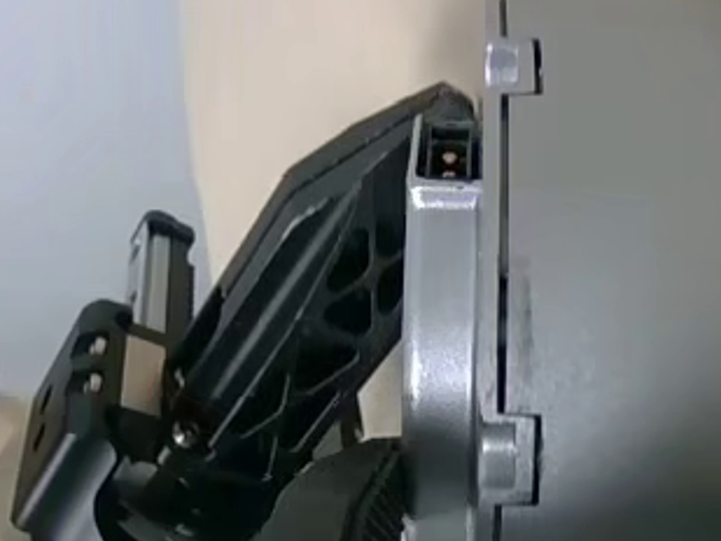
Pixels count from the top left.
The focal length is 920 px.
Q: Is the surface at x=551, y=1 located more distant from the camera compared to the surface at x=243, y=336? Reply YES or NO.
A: NO.
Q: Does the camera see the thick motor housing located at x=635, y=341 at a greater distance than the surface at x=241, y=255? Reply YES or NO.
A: NO.
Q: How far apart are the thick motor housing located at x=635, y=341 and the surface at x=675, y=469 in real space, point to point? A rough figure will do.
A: 12 mm.
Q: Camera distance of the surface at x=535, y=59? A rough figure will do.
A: 92 mm.
